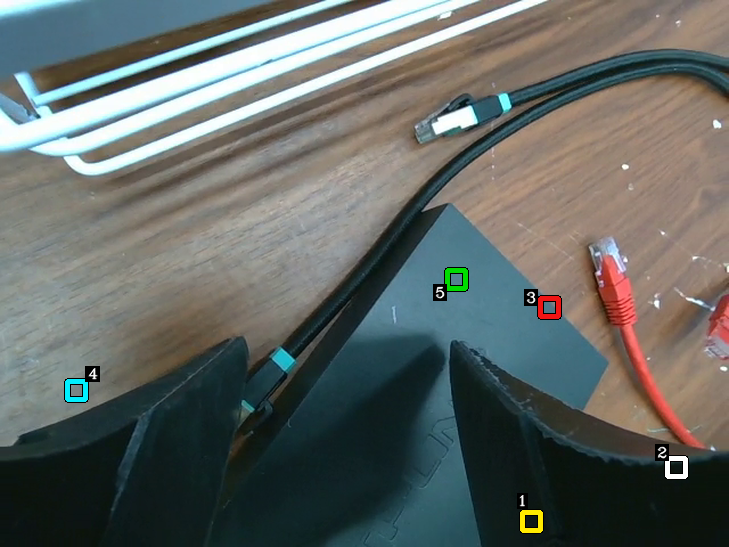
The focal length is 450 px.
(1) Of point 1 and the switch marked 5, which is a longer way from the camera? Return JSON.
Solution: {"estimate": "switch marked 5"}
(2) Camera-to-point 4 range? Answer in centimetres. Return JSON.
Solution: {"estimate_cm": 13.8}
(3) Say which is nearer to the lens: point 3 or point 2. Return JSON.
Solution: {"estimate": "point 2"}
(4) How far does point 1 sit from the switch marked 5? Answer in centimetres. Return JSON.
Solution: {"estimate_cm": 9.3}
